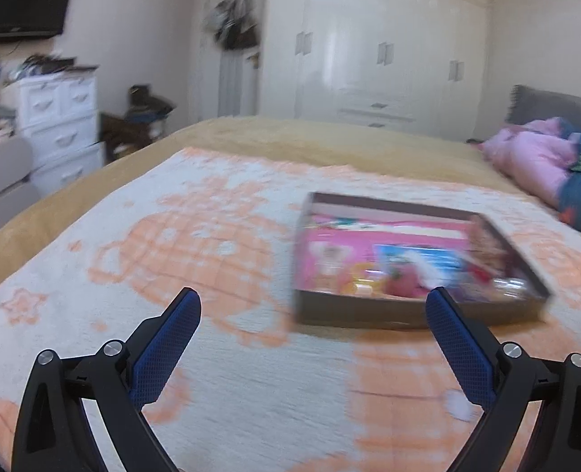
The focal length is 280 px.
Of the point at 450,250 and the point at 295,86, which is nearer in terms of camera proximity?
the point at 450,250

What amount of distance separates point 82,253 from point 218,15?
3335mm

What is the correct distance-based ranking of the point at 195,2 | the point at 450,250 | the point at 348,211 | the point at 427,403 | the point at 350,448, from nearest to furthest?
the point at 350,448 → the point at 427,403 → the point at 450,250 → the point at 348,211 → the point at 195,2

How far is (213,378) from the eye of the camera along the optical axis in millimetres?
176

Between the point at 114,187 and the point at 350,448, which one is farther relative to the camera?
the point at 114,187

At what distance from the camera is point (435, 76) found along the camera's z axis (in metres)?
2.134

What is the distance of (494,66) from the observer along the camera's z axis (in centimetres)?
181.7

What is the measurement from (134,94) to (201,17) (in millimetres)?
1551

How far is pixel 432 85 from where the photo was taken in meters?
2.189

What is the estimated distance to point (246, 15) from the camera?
2347mm

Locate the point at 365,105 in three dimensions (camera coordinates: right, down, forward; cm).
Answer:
(71.6, -125.6, 238.6)

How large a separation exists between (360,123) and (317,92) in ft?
1.715

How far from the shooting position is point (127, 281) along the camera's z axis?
0.837 ft

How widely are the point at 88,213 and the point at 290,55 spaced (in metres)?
2.506

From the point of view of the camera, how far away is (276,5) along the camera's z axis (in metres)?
1.947

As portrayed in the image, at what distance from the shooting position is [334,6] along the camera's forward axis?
1.917 metres

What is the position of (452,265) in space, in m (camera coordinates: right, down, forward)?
(0.212, 0.042, 0.319)

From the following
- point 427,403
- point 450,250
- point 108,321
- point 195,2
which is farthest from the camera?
point 195,2

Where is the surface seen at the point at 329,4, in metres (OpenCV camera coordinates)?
(0.319, -2.163, 1.905)

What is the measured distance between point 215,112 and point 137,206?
120.59 inches

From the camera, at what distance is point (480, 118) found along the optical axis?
7.361ft

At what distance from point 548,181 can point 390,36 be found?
2242 mm
